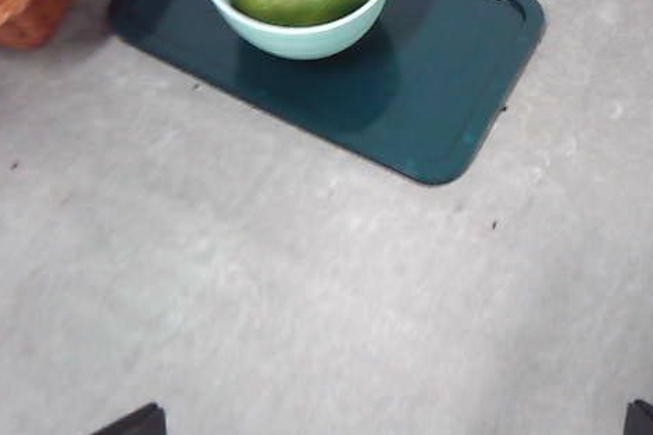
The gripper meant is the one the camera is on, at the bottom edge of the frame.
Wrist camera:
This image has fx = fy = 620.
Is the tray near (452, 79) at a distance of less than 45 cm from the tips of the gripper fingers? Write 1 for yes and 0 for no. 1
